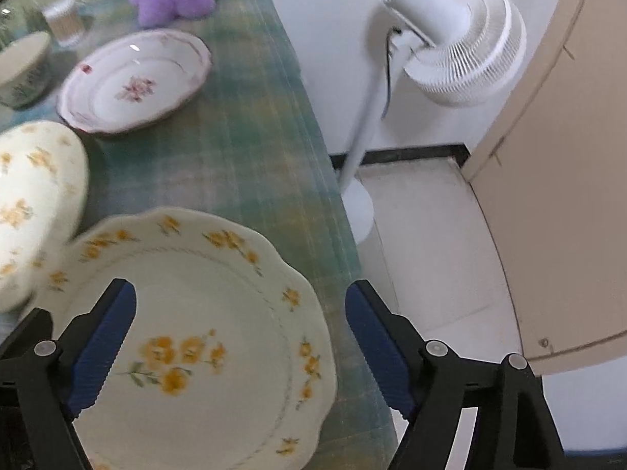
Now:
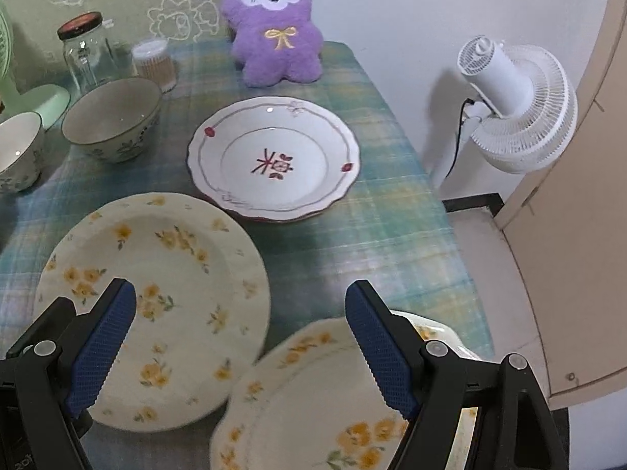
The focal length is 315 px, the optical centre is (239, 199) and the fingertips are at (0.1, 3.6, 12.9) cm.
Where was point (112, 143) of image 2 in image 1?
[6, 89]
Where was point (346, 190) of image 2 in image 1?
[182, 99]
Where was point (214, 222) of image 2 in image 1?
[61, 139]
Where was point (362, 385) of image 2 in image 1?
[168, 293]
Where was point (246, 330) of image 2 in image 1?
[62, 226]
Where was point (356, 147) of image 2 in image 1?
[209, 63]
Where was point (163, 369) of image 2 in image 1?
[15, 268]
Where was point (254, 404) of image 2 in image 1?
[60, 295]
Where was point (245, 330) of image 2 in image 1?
[61, 226]
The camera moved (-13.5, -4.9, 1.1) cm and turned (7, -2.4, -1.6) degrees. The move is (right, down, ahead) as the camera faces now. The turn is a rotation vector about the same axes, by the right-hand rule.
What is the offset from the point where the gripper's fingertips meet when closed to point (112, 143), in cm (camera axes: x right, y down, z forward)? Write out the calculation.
Match in image 1: (6, 89)
Lens distortion: too large to triangulate
Estimated depth ≈ 29.8 cm
Right of the camera ≈ -12.9 cm
Down from the camera ≈ -5.7 cm
From the fingertips = (right, down, depth) - fingertips = (-12.9, -5.7, 29.8) - (0.1, 3.6, 12.9) = (-13.0, -9.3, 16.9) cm
Between the fingers? no
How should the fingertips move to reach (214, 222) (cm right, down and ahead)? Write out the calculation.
Match in image 1: (61, 139)
Lens distortion: too large to triangulate
Estimated depth ≈ 26.3 cm
Right of the camera = (x - centre x) × depth / focal length = (214 - 239) × 26.3 / 315 = -2.1 cm
Down from the camera = (y - centre y) × depth / focal length = (222 - 199) × 26.3 / 315 = 1.9 cm
From the fingertips = (right, down, depth) - fingertips = (-2.1, 1.9, 26.3) - (0.1, 3.6, 12.9) = (-2.2, -1.7, 13.4) cm
Between the fingers? no
